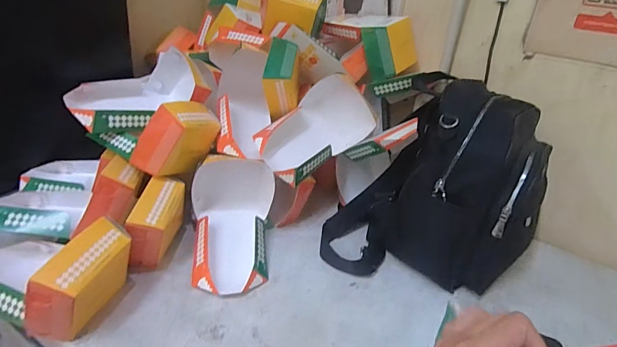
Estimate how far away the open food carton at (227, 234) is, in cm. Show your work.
Opposite edges: (235, 157), (224, 296)
True size ≈ 21.3 cm
Size in pixels = sqrt((235 - 224)^2 + (296 - 157)^2) = 139 px
Focal length ≈ 370 px
Distance from the camera = focal length * true size / size in pixels = 370 * 21.3 / 139 = 56.7 cm
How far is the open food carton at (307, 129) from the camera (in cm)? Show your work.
Opposite edges: (263, 161), (362, 94)
True size ≈ 20.1 cm
Size in pixels = sqrt((362 - 263)^2 + (161 - 94)^2) = 120 px
Distance from the camera = focal length * true size / size in pixels = 370 * 20.1 / 120 = 62.0 cm
